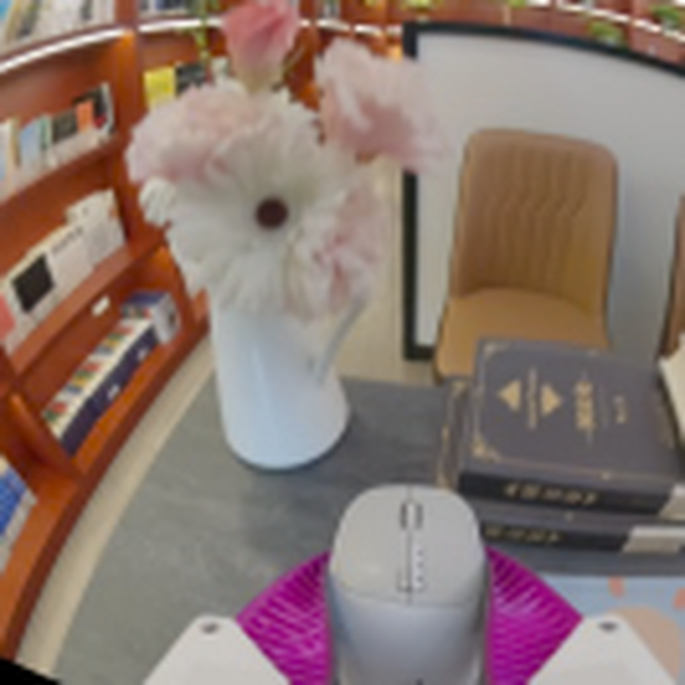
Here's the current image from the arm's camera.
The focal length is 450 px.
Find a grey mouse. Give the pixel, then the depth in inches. <409, 605>, 4.0 inches
